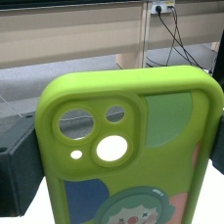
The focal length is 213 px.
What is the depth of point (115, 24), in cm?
145.0
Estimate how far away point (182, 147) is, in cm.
9.2
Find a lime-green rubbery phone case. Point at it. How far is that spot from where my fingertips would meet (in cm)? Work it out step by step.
Where the fingertips would meet: at (132, 120), depth ≈ 11.4 cm
Lime-green rubbery phone case: at (129, 150), depth ≈ 8.9 cm
Forward = object depth - fingertip depth = 8.9 - 11.4 = -2.5 cm
Right of the fingertips ≈ -0.3 cm
Down from the fingertips ≈ 1.1 cm
Total distance = √(forward² + right² + down²) = √((-2.5)² + (-0.3)² + 1.1²) = 2.7 cm
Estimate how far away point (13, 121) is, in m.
1.51
